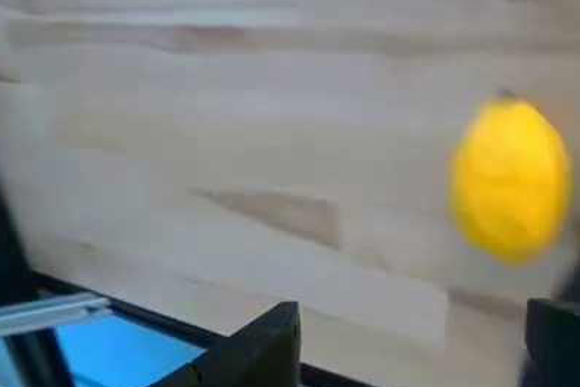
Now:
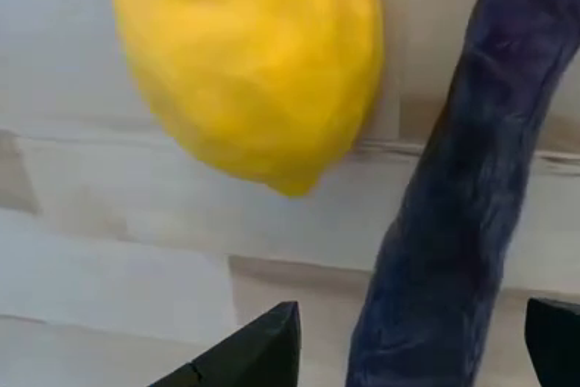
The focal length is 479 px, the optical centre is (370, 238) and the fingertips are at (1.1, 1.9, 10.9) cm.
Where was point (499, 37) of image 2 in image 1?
out of view
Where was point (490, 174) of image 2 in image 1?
out of view
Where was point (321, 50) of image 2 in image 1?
[550, 209]
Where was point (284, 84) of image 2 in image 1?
[531, 221]
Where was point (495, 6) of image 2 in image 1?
out of view
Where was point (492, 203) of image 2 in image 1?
out of view
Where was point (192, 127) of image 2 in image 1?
[476, 229]
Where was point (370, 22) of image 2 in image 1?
[569, 193]
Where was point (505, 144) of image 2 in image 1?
out of view
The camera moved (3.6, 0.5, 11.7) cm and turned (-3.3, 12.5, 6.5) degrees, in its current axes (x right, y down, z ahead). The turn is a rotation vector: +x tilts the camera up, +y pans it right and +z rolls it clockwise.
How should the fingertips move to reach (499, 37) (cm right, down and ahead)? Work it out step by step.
Match in image 1: out of view, so can't triangulate
Depth by eye ~ 9.1 cm
Right of the camera = (x - centre x) * depth / focal length = (499 - 370) * 9.1 / 479 = 2.5 cm
Down from the camera = (y - centre y) * depth / focal length = (37 - 238) * 9.1 / 479 = -3.8 cm
From the fingertips = (right, down, depth) - fingertips = (2.5, -3.8, 9.1) - (1.1, 1.9, 10.9) = (1.4, -5.7, -1.8) cm
Between the fingers? no
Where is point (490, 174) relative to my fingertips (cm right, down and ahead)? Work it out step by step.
Match in image 1: out of view, so can't triangulate
Depth by eye ~ 10.0 cm
Right of the camera = (x - centre x) * depth / focal length = (490 - 370) * 10.0 / 479 = 2.5 cm
Down from the camera = (y - centre y) * depth / focal length = (174 - 238) * 10.0 / 479 = -1.3 cm
From the fingertips = (right, down, depth) - fingertips = (2.5, -1.3, 10.0) - (1.1, 1.9, 10.9) = (1.4, -3.2, -0.9) cm
Between the fingers? no
